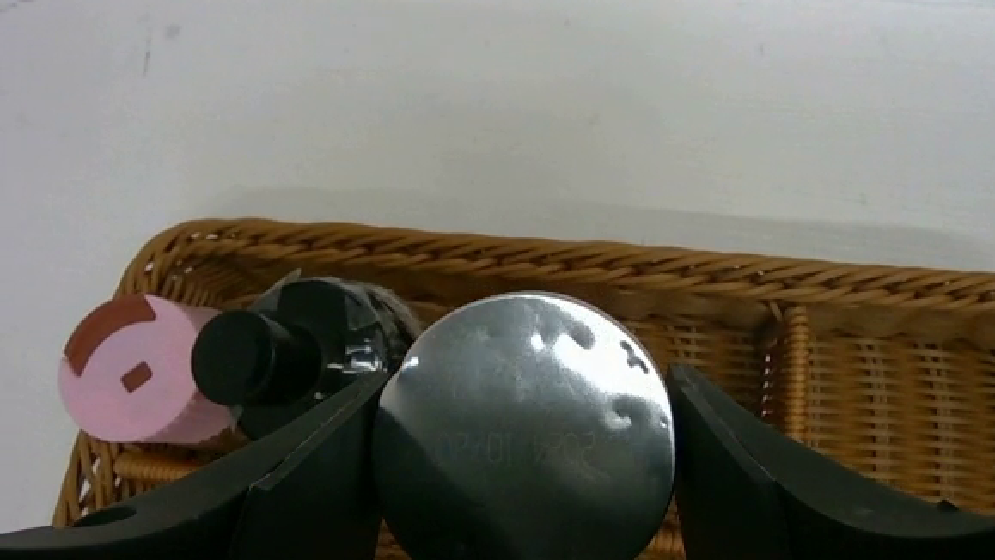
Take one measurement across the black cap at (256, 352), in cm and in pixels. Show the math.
Physical size ≈ 2.3 cm
Edges: (256, 313), (256, 404)
Size in pixels = 404 - 313 = 91 px
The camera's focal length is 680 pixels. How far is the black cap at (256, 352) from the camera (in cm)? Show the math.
Distance = focal length × physical size / size in pixels = 680 × 2.3 / 91 = 17.2 cm
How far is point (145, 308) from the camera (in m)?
0.21
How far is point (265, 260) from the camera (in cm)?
28.0
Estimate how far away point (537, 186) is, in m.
0.33
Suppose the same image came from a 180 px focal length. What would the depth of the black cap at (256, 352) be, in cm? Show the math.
Distance = focal length × physical size / size in pixels = 180 × 2.3 / 91 = 4.5 cm
